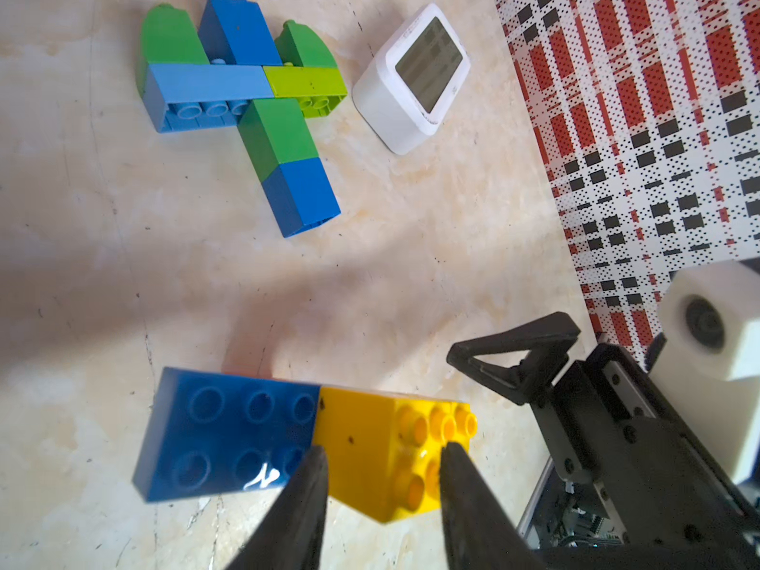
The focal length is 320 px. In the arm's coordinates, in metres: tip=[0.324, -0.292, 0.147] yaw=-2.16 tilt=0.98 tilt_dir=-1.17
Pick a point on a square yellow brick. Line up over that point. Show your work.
Square yellow brick: pixel (383, 434)
Where the gripper would land: (383, 461)
Error right in the image ≈ -0.002 m
Error up in the image ≈ 0.007 m
Image right, in the arm's axes = (cos(yaw), sin(yaw)) = (cos(-2.16), sin(-2.16)) = (-0.556, -0.831)
Image up, in the arm's axes = (-sin(yaw), cos(yaw)) = (0.831, -0.556)
Move = error right × image right + error up × image up = -0.002 × (-0.556, -0.831) + 0.007 × (0.831, -0.556) = (0.007, -0.002) m
New position = tip + move = (0.324, -0.292) + (0.007, -0.002) = (0.331, -0.294) m
Length of the move = √(0.007² + (-0.002)²) = 0.007 m
Lined up to begin with (within 0.02 m)? 0.007 < 0.02, so yes
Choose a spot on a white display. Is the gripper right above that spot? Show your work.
White display: pixel (405, 91)
Where the gripper would land: (383, 461)
Error right in the image ≈ 0.083 m
Error up in the image ≈ 0.237 m
Image right, in the arm's axes = (cos(yaw), sin(yaw)) = (cos(-2.16), sin(-2.16)) = (-0.556, -0.831)
Image up, in the arm's axes = (-sin(yaw), cos(yaw)) = (0.831, -0.556)
Move = error right × image right + error up × image up = 0.083 × (-0.556, -0.831) + 0.237 × (0.831, -0.556) = (0.151, -0.201) m
New position = tip + move = (0.324, -0.292) + (0.151, -0.201) = (0.475, -0.493) m
Length of the move = √(0.151² + (-0.201)²) = 0.251 m
Lined up (within 0.02 m)? 0.251 ≥ 0.02, so no
